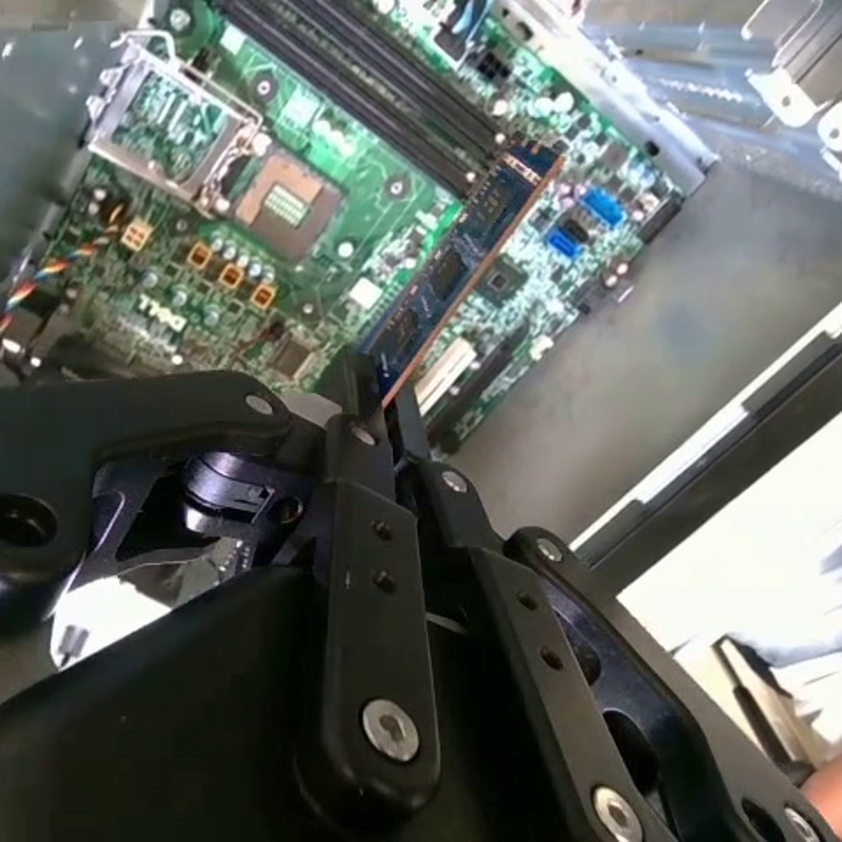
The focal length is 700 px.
[request] If the robot turns its camera a little to the right, does the motherboard @ (293, 149) move toward the middle of the view?
[reply] no
[request] Compared with panning right, does panning the camera left carry less or more chance of the processor chip @ (290, 202) blocking the middle of the view?
[reply] more
[request] Which side of the motherboard @ (293, 149) do I nudge, right or left, so it ends up closer to the middle of the image?
[reply] left
